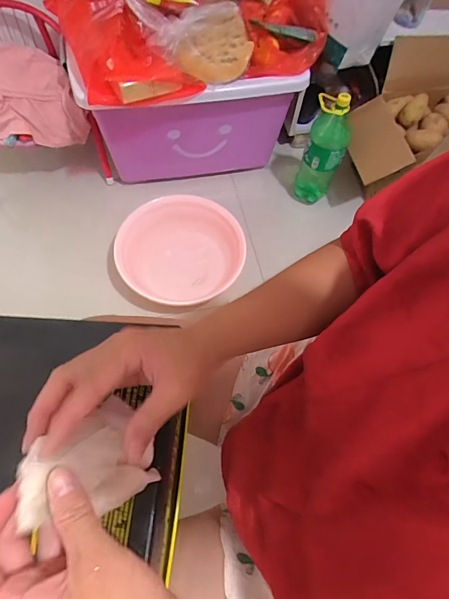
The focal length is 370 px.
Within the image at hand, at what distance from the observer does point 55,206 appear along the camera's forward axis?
118.3cm

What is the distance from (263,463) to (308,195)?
0.953 meters

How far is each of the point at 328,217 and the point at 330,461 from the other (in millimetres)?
950

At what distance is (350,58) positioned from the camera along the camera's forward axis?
0.908 m

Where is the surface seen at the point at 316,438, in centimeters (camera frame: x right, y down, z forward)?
(7.6, 11.6, 30.9)

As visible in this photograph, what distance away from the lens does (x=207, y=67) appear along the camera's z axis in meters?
0.837

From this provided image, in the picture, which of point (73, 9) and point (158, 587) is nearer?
point (158, 587)

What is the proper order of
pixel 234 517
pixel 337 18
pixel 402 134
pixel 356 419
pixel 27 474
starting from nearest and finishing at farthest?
pixel 27 474
pixel 356 419
pixel 234 517
pixel 337 18
pixel 402 134

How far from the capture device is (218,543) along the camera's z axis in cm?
40.0

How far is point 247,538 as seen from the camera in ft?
1.198

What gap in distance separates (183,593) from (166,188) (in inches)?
41.43

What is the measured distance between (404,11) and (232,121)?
522mm

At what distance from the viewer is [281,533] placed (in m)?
0.329

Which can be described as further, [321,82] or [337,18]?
[321,82]

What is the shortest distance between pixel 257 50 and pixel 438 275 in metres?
0.821

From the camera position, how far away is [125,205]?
1.203 meters

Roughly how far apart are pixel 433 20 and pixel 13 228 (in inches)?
53.08

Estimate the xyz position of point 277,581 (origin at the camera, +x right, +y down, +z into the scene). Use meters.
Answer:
(0.047, 0.246, 0.326)

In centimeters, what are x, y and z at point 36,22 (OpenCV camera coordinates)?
(-51.6, -76.0, 102.1)

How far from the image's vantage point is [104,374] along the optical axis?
23.6 centimetres

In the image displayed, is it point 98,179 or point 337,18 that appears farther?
point 98,179

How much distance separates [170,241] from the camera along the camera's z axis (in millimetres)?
1000

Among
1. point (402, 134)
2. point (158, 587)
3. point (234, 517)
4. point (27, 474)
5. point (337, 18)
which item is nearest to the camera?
point (158, 587)
